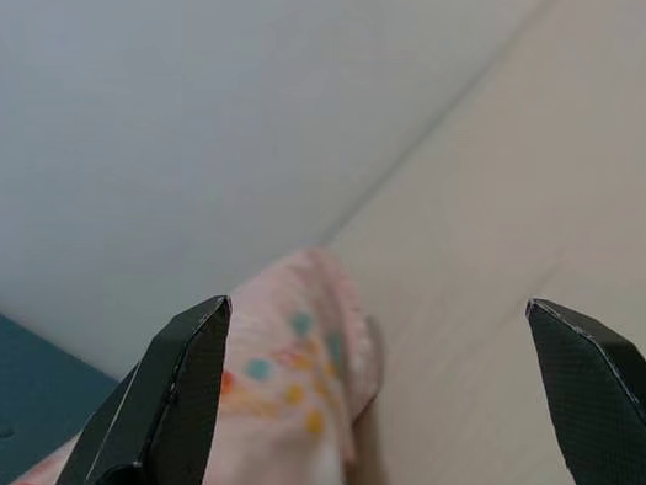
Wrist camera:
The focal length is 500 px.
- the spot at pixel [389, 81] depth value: 90.7 cm
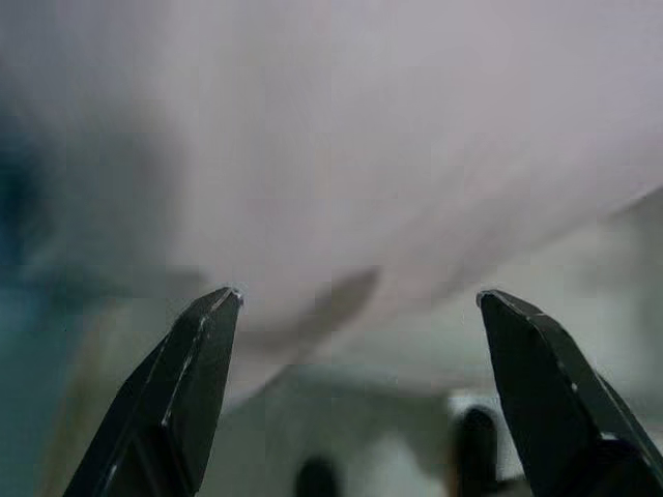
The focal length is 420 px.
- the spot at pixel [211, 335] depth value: 8.8 cm
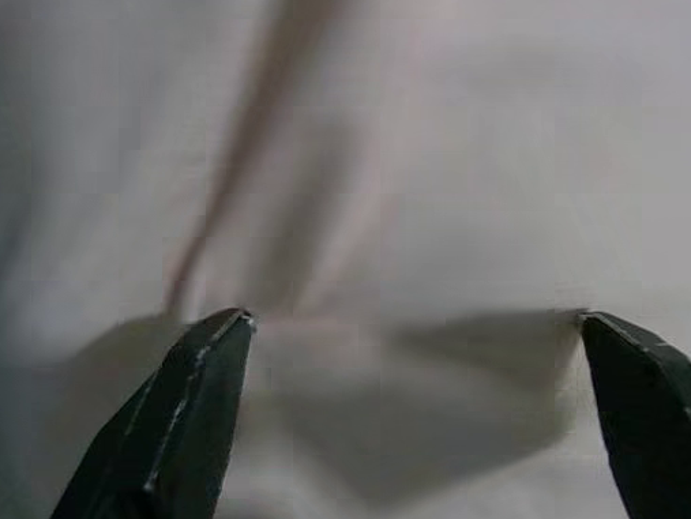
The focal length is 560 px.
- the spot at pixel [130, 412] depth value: 8.1 cm
